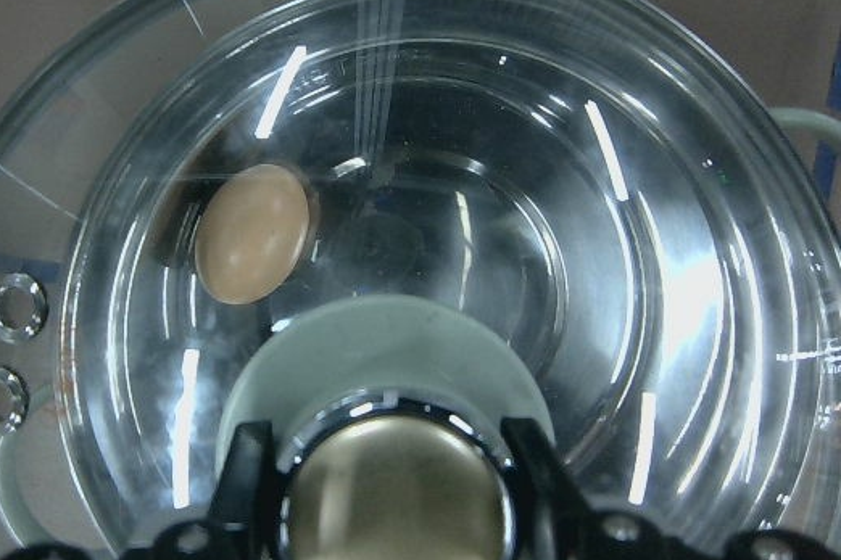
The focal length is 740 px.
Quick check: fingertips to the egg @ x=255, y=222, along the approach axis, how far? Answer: 12 cm
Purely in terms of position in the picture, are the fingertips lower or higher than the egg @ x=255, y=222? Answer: lower
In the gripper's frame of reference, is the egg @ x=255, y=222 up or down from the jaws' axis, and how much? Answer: up 4 cm
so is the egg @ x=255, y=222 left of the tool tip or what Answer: yes
